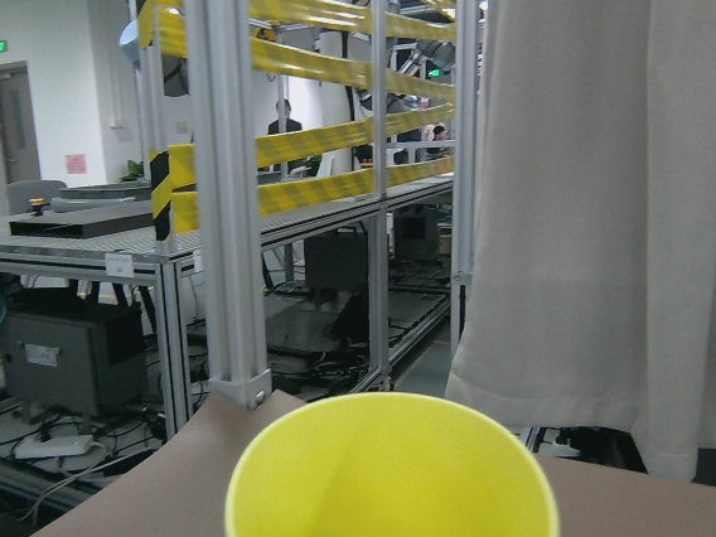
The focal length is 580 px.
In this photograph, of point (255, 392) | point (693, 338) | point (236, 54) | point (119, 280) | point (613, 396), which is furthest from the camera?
point (119, 280)

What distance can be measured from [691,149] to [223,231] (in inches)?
20.80

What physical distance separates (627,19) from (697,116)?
14.2 cm

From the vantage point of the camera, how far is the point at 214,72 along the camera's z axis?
0.474m

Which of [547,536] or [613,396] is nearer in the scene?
[547,536]

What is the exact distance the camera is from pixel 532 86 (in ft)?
2.509

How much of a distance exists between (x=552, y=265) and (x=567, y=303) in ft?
0.182

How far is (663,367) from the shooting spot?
725 mm

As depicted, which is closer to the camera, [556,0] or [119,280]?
[556,0]

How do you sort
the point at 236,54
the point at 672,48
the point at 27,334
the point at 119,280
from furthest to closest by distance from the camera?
1. the point at 27,334
2. the point at 119,280
3. the point at 672,48
4. the point at 236,54

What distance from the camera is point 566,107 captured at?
0.754 m

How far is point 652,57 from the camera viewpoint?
2.208ft

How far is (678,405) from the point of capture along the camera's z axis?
72.4 centimetres

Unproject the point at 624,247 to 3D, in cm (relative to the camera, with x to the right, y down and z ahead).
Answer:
(34.0, -2.7, 75.6)

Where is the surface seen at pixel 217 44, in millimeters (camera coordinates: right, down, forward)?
(-112, -179, 466)

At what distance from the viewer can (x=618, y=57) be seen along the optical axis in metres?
0.709

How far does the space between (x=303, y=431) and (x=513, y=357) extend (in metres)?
0.732

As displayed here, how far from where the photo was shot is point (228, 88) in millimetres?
471

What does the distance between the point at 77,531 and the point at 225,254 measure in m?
0.241

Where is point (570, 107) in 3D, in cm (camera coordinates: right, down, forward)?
(26.9, -20.4, 75.1)

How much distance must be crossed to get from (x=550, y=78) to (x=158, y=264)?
804mm

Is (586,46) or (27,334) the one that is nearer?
(586,46)

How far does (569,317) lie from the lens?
807 millimetres
